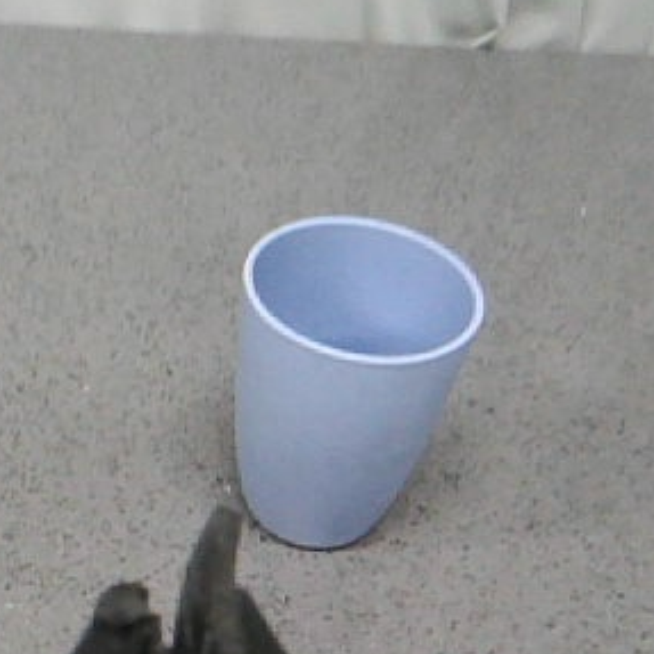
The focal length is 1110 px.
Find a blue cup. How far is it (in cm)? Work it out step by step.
Pixel: (361, 313)
Edges: (262, 526), (392, 224)
Size in pixels = sqrt((392 - 262)^2 + (526 - 224)^2) = 329 px
True size ≈ 11.8 cm
Distance from the camera = focal length * true size / size in pixels = 1110 * 11.8 / 329 = 39.8 cm
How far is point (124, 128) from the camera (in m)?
0.63
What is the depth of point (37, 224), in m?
0.56
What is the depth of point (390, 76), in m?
0.71
